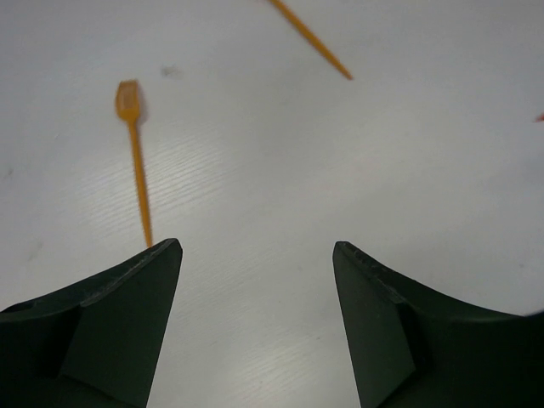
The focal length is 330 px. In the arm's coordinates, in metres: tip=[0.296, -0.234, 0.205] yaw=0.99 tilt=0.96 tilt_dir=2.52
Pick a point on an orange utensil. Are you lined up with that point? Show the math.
Orange utensil: at (134, 153)
Spot straight below the gripper: (252, 240)
Error right in the image ≈ -0.119 m
Error up in the image ≈ 0.087 m
Image right, in the arm's axes = (cos(yaw), sin(yaw)) = (cos(0.99), sin(0.99)) = (0.549, 0.836)
Image up, in the arm's axes = (-sin(yaw), cos(yaw)) = (-0.836, 0.549)
Move = error right × image right + error up × image up = -0.119 × (0.549, 0.836) + 0.087 × (-0.836, 0.549) = (-0.138, -0.052) m
New position = tip + move = (0.296, -0.234) + (-0.138, -0.052) = (0.158, -0.286) m
Length of the move = √((-0.138)² + (-0.052)²) = 0.147 m
Lined up (within 0.02 m)? 0.147 ≥ 0.02, so no
